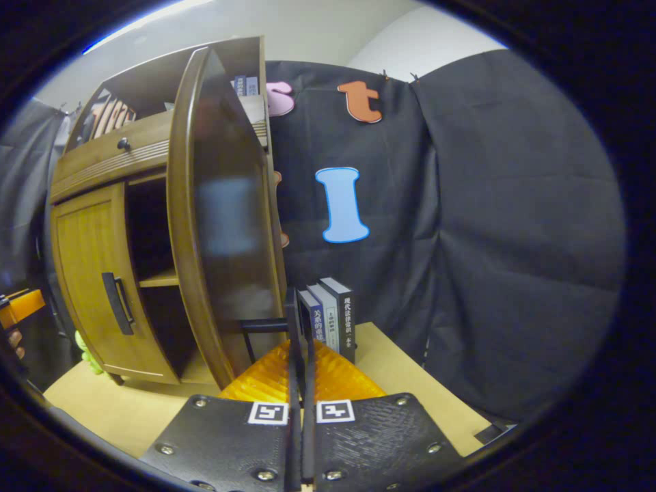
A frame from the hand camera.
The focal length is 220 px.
Roughly how far is pixel [421, 124] from pixel [193, 346] in the actual scene?
[A] 135.0 cm [B] 94.0 cm
Answer:
A
Roughly how far is pixel [149, 387] from pixel [410, 213] in the actual scene?
[A] 117.1 cm [B] 205.0 cm
Answer:
A
Roughly how far is pixel [373, 307] from pixel [374, 307] in the actual scene?
Answer:
0.8 cm
At what distance from the camera does pixel [410, 213] appear?
[A] 123.3 cm [B] 84.1 cm
Answer:
B
farther from camera: pixel [149, 387] than pixel [374, 307]?
[A] No [B] Yes
Answer:
A
I'd like the distance from the camera to pixel [373, 307].
[A] 84.4 cm [B] 166.4 cm [C] 328.1 cm
Answer:
A
